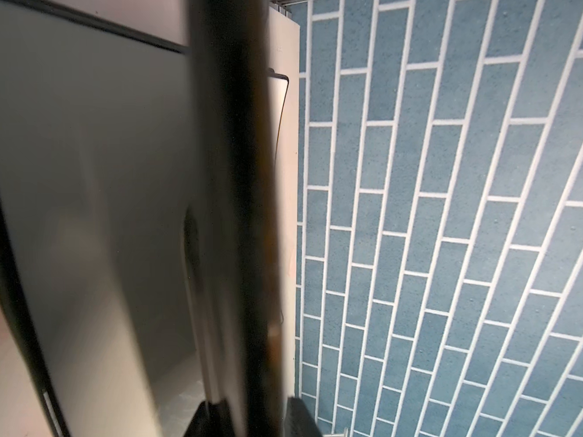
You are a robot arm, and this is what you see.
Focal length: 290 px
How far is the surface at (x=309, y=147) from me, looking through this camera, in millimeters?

479 millimeters

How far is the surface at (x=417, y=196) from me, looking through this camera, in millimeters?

466 millimeters

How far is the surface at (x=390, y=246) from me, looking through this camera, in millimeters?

501 millimeters

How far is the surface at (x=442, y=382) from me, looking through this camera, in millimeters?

561 millimeters

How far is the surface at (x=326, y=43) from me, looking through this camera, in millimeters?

427 millimeters

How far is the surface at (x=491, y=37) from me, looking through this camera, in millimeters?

390 millimeters

